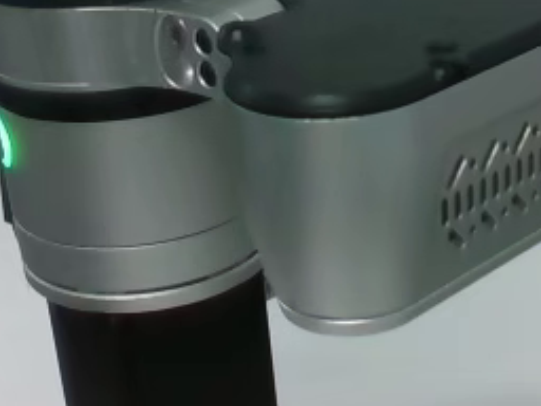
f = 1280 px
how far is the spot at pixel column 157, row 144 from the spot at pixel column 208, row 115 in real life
About 1.2 centimeters.
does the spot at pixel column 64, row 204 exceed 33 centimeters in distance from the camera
No.
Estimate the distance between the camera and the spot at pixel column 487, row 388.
About 48.2 centimeters.
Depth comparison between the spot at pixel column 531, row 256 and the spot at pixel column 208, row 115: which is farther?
The spot at pixel column 531, row 256.
